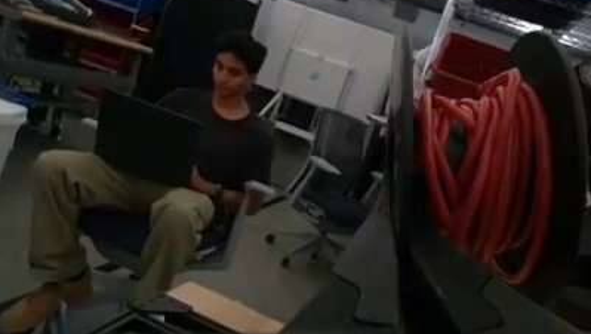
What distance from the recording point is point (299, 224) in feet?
12.154

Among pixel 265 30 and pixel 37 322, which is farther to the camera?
pixel 265 30

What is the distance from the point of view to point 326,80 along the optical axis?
4.878 meters

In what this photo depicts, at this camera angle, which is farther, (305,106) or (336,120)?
(305,106)

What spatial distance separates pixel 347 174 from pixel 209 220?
177.9 cm

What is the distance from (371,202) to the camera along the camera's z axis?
3.277m

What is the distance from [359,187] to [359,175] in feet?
0.277

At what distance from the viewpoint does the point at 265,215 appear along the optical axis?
3785 mm

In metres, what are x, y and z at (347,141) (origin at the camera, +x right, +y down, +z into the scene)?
(0.386, -0.184, 3.489)

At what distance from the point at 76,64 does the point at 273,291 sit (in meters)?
2.395

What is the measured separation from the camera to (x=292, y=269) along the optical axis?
3.063 metres

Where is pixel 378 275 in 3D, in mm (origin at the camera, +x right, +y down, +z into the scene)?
(13, 17, 74)

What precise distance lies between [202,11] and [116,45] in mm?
762

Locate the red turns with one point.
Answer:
(488,172)

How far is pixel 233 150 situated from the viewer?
189.3 centimetres

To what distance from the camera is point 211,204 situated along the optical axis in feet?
5.613

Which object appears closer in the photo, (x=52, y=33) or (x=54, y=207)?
(x=54, y=207)

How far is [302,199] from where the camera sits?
316.4 centimetres
